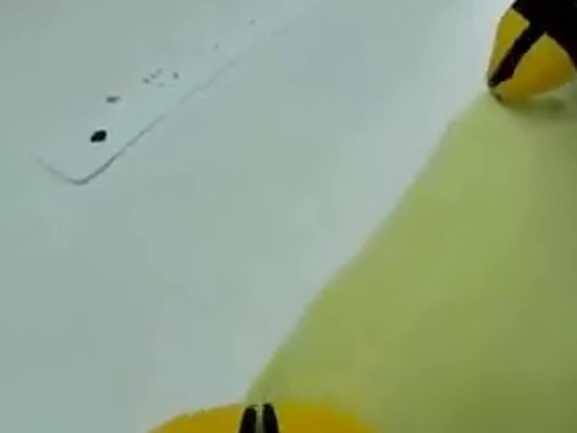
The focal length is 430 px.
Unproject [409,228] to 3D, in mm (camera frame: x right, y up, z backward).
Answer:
(49, -5, -171)

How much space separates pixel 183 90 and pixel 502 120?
0.609ft

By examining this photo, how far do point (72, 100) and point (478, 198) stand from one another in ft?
0.81

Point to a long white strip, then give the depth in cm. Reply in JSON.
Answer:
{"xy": [183, 82], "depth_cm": 25.2}

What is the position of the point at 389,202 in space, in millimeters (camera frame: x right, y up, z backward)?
(44, 6, -183)

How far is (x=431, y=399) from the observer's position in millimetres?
125

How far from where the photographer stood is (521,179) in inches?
7.28

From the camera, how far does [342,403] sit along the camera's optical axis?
0.414 feet

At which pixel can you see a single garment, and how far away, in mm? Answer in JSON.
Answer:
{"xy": [557, 334], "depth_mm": 135}

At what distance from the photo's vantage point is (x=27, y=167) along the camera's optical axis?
20.9 cm

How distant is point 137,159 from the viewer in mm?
207

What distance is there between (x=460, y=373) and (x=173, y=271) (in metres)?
0.11

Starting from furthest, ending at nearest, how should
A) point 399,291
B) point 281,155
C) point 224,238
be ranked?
point 281,155 → point 224,238 → point 399,291

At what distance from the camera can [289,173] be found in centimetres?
19.6

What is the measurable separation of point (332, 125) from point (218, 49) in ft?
0.37

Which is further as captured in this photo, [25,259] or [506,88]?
[506,88]

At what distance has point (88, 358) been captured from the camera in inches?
5.52

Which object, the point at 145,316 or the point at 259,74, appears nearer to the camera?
the point at 145,316

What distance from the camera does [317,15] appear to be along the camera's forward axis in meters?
0.31
